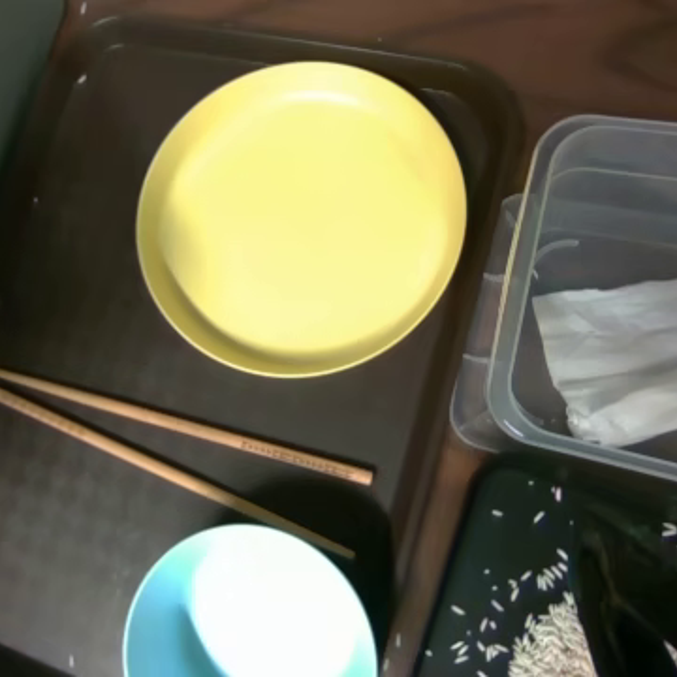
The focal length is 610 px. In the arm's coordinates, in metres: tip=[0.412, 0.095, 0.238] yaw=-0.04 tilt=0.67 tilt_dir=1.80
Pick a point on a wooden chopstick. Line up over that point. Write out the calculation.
Wooden chopstick: at (335, 469)
Spot straight below the gripper: (357, 495)
Gap right in the image: about -0.012 m
Gap up in the image: about 0.014 m
Image right, in the arm's axes = (cos(yaw), sin(yaw)) = (cos(-0.04), sin(-0.04)) = (0.999, -0.040)
Image up, in the arm's axes = (-sin(yaw), cos(yaw)) = (0.040, 0.999)
Move = gap right * image right + gap up * image up = -0.012 * (0.999, -0.040) + 0.014 * (0.040, 0.999) = (-0.011, 0.014) m
Goal = tip + move = (0.412, 0.095) + (-0.011, 0.014) = (0.401, 0.109) m
Length of the move = sqrt((-0.011)^2 + 0.014^2) = 0.018 m
Lined up before the move (within 0.02 m)? 0.018 < 0.02, so yes
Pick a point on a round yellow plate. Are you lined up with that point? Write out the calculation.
Round yellow plate: at (301, 207)
Spot straight below the gripper: (357, 495)
Gap right in the image: about -0.029 m
Gap up in the image: about 0.164 m
Image right, in the arm's axes = (cos(yaw), sin(yaw)) = (cos(-0.04), sin(-0.04)) = (0.999, -0.040)
Image up, in the arm's axes = (-sin(yaw), cos(yaw)) = (0.040, 0.999)
Move = gap right * image right + gap up * image up = -0.029 * (0.999, -0.040) + 0.164 * (0.040, 0.999) = (-0.022, 0.165) m
Goal = tip + move = (0.412, 0.095) + (-0.022, 0.165) = (0.390, 0.260) m
Length of the move = sqrt((-0.022)^2 + 0.165^2) = 0.166 m
Lined up (within 0.02 m)? 0.166 >= 0.02, so no
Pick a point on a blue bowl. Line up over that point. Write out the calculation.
Blue bowl: at (198, 636)
Spot straight below the gripper: (357, 495)
Gap right in the image: about -0.086 m
Gap up in the image: about -0.076 m
Image right, in the arm's axes = (cos(yaw), sin(yaw)) = (cos(-0.04), sin(-0.04)) = (0.999, -0.040)
Image up, in the arm's axes = (-sin(yaw), cos(yaw)) = (0.040, 0.999)
Move = gap right * image right + gap up * image up = -0.086 * (0.999, -0.040) + (-0.076) * (0.040, 0.999) = (-0.089, -0.072) m
Goal = tip + move = (0.412, 0.095) + (-0.089, -0.072) = (0.323, 0.023) m
Length of the move = sqrt((-0.089)^2 + (-0.072)^2) = 0.114 m
Lined up before the move (within 0.02 m)? 0.114 >= 0.02, so no
